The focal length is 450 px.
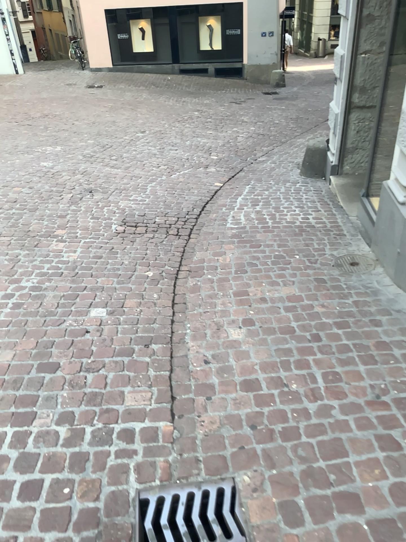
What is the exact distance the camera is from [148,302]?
9.25ft

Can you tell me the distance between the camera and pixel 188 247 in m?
3.56

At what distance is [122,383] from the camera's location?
7.09 feet

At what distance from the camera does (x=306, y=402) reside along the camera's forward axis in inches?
78.1

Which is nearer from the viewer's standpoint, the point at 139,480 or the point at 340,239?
the point at 139,480

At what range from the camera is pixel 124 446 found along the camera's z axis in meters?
1.83

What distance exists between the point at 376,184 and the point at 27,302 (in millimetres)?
2526

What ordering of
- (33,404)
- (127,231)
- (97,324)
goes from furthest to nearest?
(127,231) > (97,324) > (33,404)

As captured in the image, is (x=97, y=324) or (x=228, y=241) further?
(x=228, y=241)

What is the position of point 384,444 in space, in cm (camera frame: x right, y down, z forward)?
(71, 70, 175)

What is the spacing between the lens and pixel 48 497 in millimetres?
1634

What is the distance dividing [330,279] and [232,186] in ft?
7.57

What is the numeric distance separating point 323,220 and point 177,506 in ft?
9.49

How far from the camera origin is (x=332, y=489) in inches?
63.6

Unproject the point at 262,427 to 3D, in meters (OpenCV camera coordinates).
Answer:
(0.25, 0.68, 1.88)

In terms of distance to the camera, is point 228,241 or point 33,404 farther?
point 228,241

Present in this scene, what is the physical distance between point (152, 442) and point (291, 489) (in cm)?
58

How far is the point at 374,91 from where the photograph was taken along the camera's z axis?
3576mm

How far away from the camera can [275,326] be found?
2516 mm

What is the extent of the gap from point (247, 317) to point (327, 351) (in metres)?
0.52

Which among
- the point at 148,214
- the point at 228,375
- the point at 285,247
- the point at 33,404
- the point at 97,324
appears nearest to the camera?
the point at 33,404

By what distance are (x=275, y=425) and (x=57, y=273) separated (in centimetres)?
194

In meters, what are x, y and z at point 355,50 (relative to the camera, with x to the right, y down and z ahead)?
(1.42, -1.99, 4.18)
